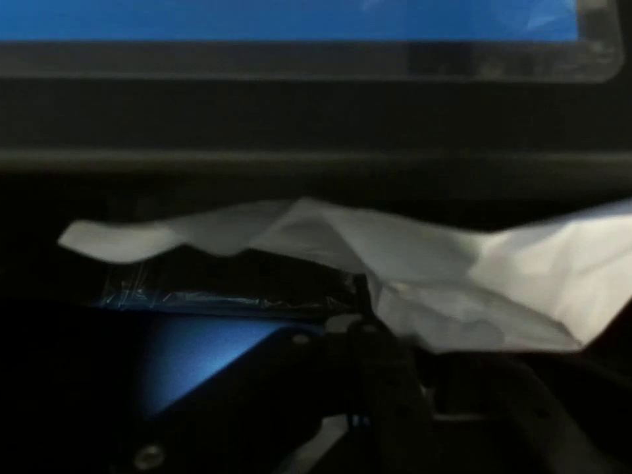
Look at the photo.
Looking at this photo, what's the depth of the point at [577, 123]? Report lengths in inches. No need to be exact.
3 inches
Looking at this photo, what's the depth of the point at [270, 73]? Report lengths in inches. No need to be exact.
3 inches
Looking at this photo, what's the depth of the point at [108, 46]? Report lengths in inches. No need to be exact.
4 inches
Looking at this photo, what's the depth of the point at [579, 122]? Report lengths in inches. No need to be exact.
3 inches
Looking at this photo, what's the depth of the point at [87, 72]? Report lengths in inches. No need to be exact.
3 inches
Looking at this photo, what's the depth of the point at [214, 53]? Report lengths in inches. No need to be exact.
3 inches
